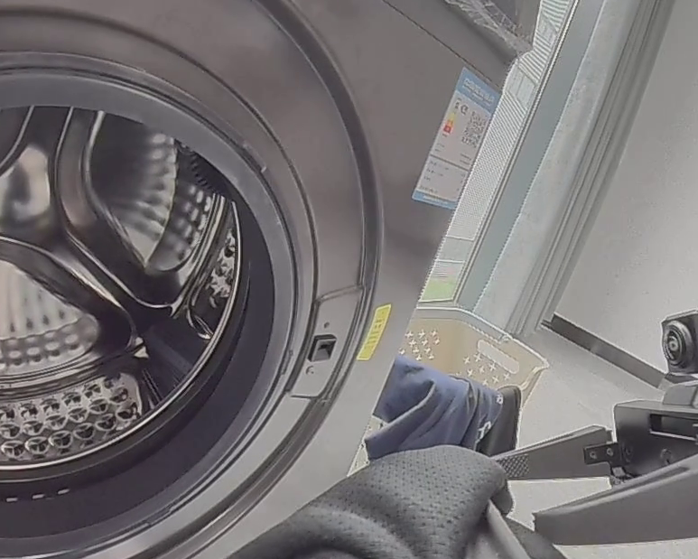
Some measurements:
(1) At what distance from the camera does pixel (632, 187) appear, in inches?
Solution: Looks like 81.4 inches.
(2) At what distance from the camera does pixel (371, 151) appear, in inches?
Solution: Looks like 12.3 inches.
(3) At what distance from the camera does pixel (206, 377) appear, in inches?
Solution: Looks like 15.6 inches.
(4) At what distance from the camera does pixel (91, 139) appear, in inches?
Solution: Looks like 17.7 inches.
